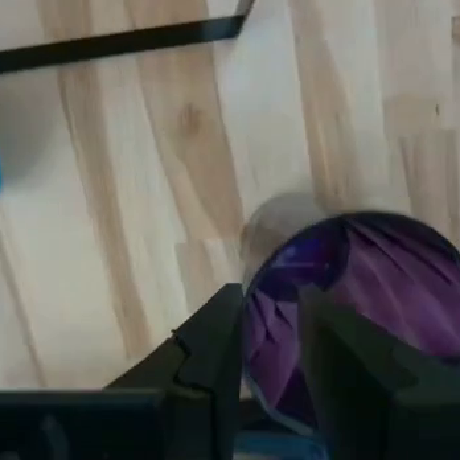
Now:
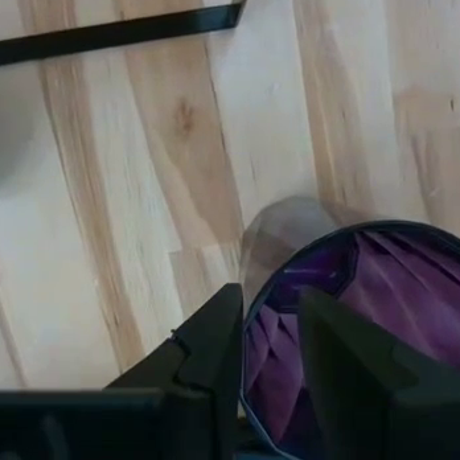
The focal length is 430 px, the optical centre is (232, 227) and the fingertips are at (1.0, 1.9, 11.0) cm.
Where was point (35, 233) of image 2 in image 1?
[51, 225]
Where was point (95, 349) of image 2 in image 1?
[105, 337]
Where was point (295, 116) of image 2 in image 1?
[292, 120]
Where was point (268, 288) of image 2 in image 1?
[266, 272]
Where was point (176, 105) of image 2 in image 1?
[183, 108]
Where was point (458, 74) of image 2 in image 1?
[442, 82]
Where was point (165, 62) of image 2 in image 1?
[173, 69]
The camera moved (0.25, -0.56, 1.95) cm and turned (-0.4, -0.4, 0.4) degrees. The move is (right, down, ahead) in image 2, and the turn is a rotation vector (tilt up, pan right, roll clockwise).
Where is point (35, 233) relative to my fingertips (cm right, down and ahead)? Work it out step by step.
Same point in image 1: (51, 225)
Lens distortion: small
Corrected for the turn = (51, 225) rotated by (0.4, 0.4, -0.4) degrees = (54, 223)
Shift in x = 54 − 35 = 19 px
Pixels from centre = 54 − 232 = -178 px
Depth = (focal length × move right − pixels from centre × move ahead) / shift = (430 × 0.25 − (-178) × 1.95) / 19 = (107.5 − (-347.1)) / 19 = 454.6 / 19 = 23.9 cm
Right of the camera ≈ -11.1 cm
Down from the camera ≈ 0.3 cm
Offset = (right, down, depth) − fingertips = (-11.1, 0.3, 23.9) − (1.0, 1.9, 11.0) = (-12.1, -1.6, 12.9) cm
Would the fingertips close on that exact spot? no
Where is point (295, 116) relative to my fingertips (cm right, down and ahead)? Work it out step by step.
Same point in image 1: (292, 120)
Lens distortion: small
Corrected for the turn = (292, 120) rotated by (0.4, 0.4, -0.4) degrees = (294, 116)
Shift in x = 294 − 295 = -1 px, too small to triangulate
Depth by eye ≈ 24.1 cm
Right of the camera = (x − centre x) × depth / focal length = (295 − 232) × 24.1 / 430 = 3.5 cm
Down from the camera = (y − centre y) × depth / focal length = (116 − 227) × 24.1 / 430 = -6.2 cm
Offset = (right, down, depth) − fingertips = (3.5, -6.2, 24.1) − (1.0, 1.9, 11.0) = (2.5, -8.1, 13.1) cm
Would the fingertips close on that exact spot? no
